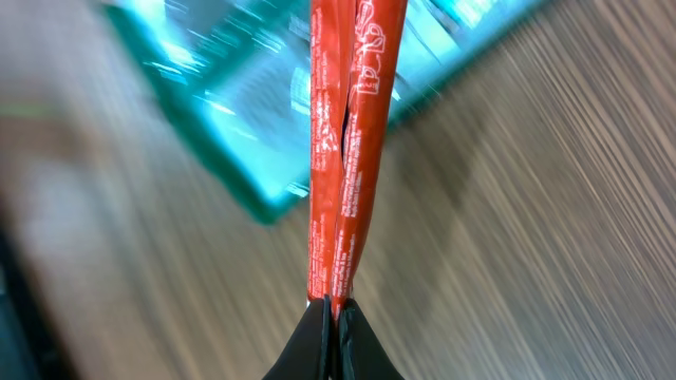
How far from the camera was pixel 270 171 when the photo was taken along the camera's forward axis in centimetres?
16.1

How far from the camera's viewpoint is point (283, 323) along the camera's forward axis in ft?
0.568

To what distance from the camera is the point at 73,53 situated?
209 millimetres

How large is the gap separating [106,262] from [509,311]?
0.226m

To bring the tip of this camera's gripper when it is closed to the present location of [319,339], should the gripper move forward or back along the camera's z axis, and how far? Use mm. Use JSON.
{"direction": "back", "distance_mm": 26}

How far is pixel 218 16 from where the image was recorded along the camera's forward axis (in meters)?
0.164

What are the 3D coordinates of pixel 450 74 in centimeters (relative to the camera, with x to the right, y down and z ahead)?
(4.7, -4.7, 13.9)

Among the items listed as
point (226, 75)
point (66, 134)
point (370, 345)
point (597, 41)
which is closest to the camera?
point (370, 345)

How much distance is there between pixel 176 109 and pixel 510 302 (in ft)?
0.579

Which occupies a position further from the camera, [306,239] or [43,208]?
[43,208]

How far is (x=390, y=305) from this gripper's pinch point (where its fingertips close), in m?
0.067

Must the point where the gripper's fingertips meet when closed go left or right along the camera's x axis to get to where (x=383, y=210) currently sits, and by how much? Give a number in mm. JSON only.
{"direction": "right", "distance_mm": 22}

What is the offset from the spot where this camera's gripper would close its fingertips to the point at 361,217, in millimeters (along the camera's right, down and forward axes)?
(7, -27, -6)

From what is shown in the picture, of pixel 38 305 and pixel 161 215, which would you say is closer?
pixel 161 215

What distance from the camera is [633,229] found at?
0.123m

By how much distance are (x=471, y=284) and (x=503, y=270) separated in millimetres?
14

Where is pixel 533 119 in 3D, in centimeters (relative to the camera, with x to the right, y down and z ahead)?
(7.7, -2.7, 13.1)

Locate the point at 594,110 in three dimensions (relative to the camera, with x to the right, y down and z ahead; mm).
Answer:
(95, -29, 125)

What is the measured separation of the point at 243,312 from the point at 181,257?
4.8 cm

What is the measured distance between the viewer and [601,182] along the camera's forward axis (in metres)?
0.125

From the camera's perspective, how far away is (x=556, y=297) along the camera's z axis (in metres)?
0.133

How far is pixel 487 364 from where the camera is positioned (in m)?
0.143

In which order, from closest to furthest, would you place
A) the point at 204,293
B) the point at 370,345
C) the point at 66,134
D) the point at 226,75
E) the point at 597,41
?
1. the point at 370,345
2. the point at 597,41
3. the point at 226,75
4. the point at 204,293
5. the point at 66,134

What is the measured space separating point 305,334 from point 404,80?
0.347ft

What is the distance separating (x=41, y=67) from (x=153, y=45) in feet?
0.352

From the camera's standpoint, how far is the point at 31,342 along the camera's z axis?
0.734ft

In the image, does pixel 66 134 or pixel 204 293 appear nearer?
pixel 204 293
